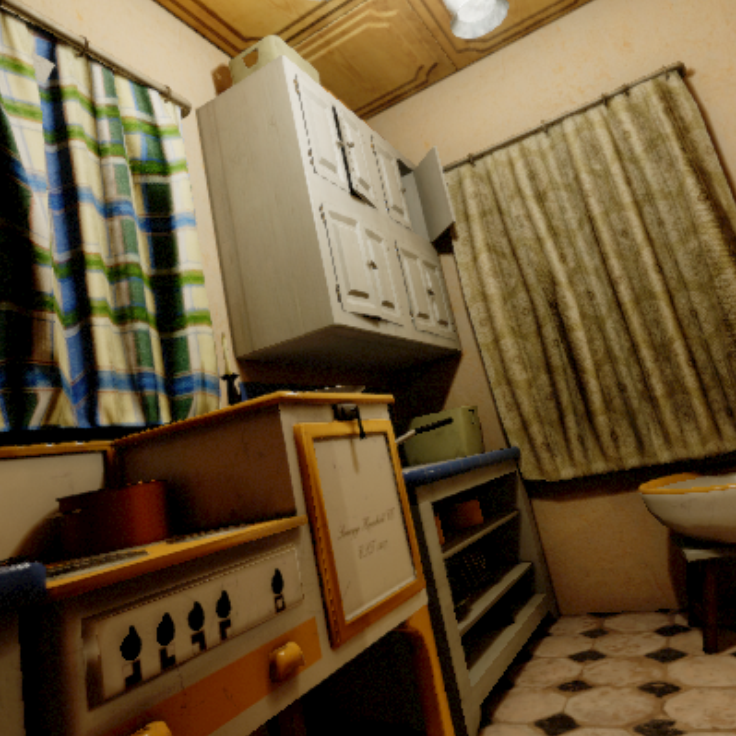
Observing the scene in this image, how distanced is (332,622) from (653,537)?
6.53 feet

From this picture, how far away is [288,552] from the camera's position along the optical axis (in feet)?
4.16

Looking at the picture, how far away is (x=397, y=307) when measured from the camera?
2575mm

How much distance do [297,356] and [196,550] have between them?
4.86 ft

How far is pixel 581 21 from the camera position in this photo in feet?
9.90

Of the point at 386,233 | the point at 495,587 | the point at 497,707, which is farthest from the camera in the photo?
the point at 386,233

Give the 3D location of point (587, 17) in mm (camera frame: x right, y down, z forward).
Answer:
(1122, -1809, 3007)

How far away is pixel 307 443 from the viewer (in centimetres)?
142

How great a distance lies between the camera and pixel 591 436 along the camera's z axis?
281cm

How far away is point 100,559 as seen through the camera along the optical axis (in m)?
1.14

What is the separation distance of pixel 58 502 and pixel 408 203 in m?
2.48

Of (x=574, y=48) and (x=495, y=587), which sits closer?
(x=495, y=587)

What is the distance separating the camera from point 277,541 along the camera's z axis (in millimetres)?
1270

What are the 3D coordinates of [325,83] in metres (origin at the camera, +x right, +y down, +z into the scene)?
(-0.24, -1.58, 3.18)

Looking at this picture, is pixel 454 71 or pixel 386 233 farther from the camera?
pixel 454 71

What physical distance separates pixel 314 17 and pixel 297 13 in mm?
86

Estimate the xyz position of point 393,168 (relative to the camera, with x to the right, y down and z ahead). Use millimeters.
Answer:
(126, -1032, 3003)

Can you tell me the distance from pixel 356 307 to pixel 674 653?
66.7 inches

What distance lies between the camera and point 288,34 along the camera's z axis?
9.02ft

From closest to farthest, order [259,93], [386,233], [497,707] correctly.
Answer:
[497,707] < [259,93] < [386,233]

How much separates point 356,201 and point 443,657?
1739 mm

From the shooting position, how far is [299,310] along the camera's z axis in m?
2.15

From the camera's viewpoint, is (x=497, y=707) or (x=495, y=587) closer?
(x=497, y=707)
